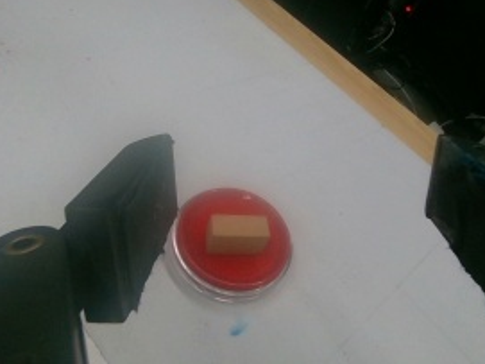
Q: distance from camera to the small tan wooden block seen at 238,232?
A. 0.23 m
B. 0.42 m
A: A
